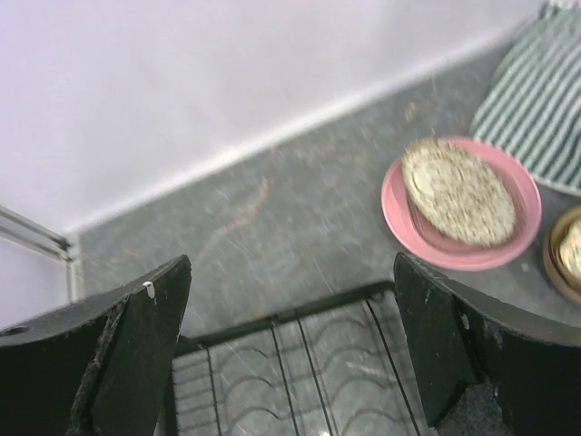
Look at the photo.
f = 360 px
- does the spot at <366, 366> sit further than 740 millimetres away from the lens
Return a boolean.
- False
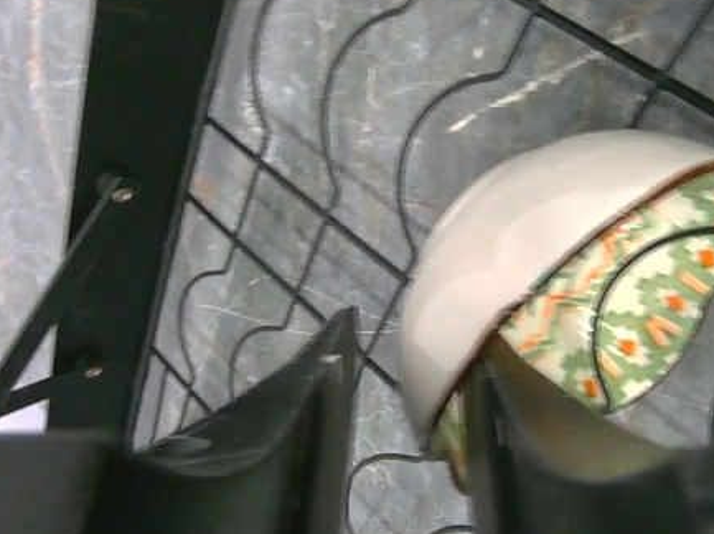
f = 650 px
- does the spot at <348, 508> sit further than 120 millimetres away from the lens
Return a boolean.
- True
